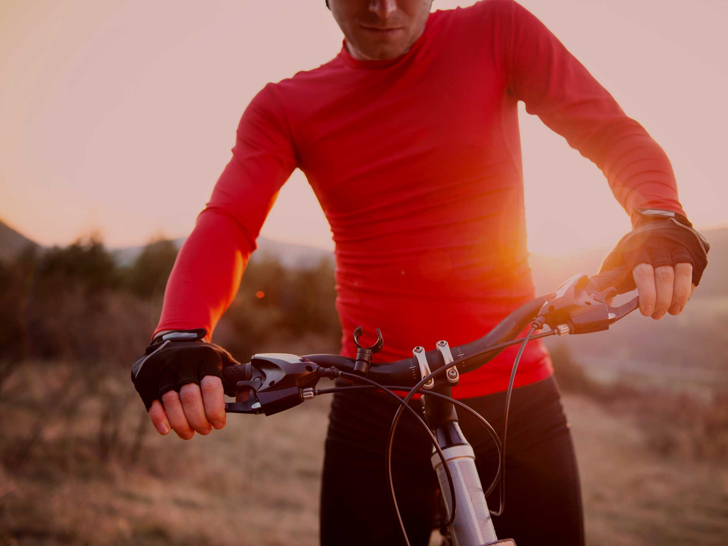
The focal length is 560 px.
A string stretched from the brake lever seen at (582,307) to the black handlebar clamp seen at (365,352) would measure 12.7 in.
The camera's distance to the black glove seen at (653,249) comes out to 31.5 in.
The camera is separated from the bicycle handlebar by 31.0 in.
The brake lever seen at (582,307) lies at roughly 31.7 in from the camera.
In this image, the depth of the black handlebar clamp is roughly 32.3 in.
